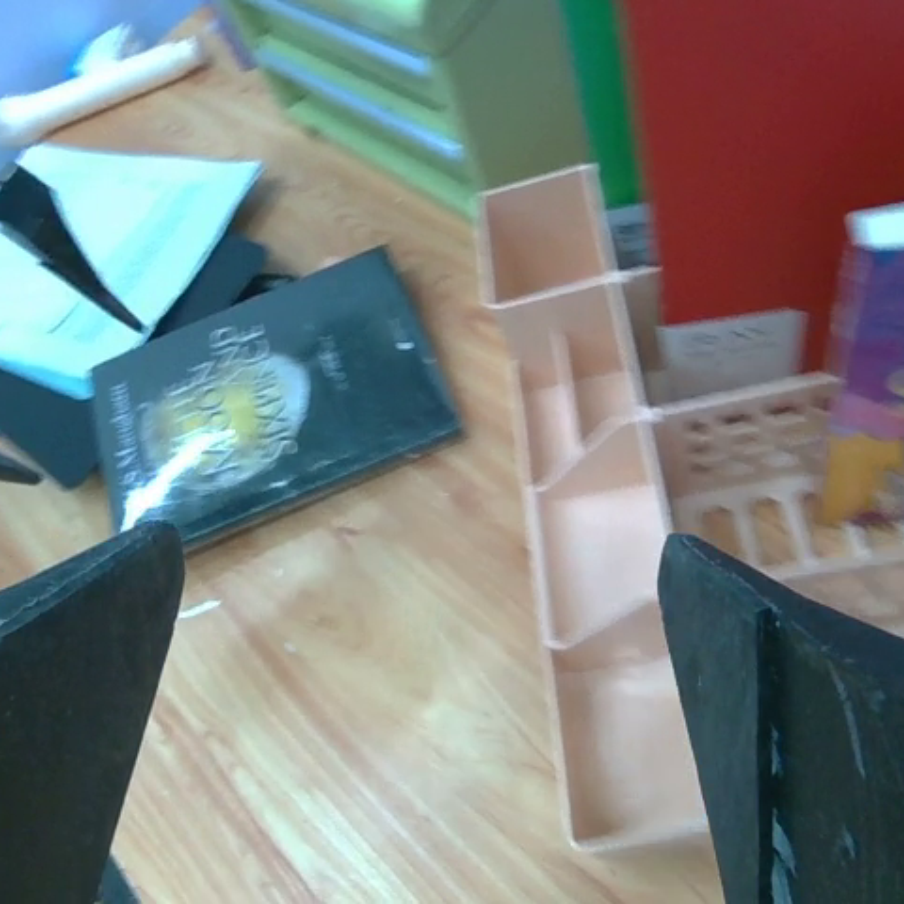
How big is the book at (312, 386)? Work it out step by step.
Physical span ≈ 21.5 cm
Endpoints: (104, 473), (426, 339)
Apparent span = √((426 - 104)² + (473 - 339)²) = 349 px
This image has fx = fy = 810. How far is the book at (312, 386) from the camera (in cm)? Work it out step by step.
Distance = focal length · physical span / apparent span = 810 · 21.5 / 349 = 49.9 cm
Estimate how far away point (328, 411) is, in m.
0.486
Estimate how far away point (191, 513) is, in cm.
47.4
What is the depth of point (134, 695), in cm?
12.9
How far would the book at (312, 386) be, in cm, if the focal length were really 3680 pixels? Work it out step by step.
Distance = focal length · physical span / apparent span = 3680 · 21.5 / 349 = 226.7 cm
